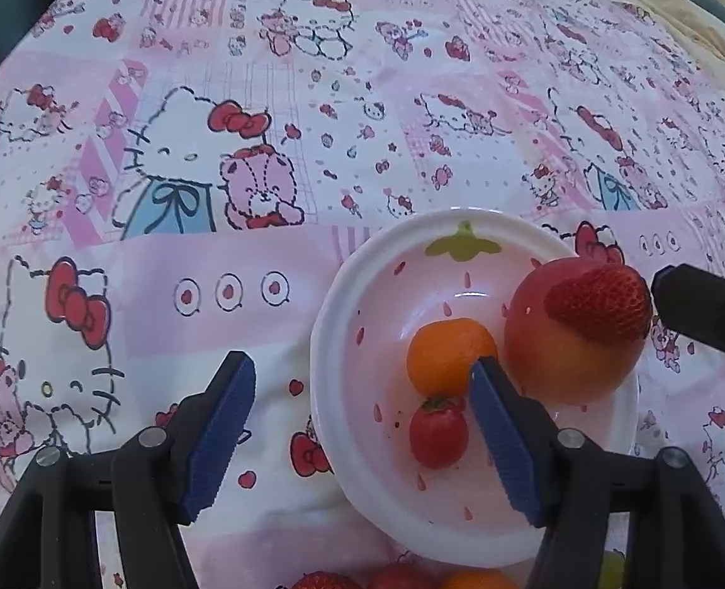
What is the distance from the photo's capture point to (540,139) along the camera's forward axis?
26.8 cm

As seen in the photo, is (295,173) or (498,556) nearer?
(498,556)

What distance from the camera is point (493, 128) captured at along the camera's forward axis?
274mm

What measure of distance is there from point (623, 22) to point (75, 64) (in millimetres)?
886

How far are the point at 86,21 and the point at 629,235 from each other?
472mm

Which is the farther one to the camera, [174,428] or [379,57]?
[379,57]

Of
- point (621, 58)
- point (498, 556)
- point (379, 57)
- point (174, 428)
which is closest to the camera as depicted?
point (174, 428)

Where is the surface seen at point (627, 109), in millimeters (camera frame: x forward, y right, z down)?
(328, 304, -202)

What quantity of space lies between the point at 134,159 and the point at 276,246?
0.11 meters

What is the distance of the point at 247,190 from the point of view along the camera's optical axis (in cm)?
19.8

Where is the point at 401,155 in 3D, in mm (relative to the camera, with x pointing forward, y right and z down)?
(241, 25, -90)

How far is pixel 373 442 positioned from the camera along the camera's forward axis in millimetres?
177

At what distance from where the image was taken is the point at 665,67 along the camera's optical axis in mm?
434

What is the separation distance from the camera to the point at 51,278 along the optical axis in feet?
0.49

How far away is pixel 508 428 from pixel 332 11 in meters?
0.39

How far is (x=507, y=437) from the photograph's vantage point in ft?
0.28

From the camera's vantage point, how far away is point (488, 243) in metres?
0.23
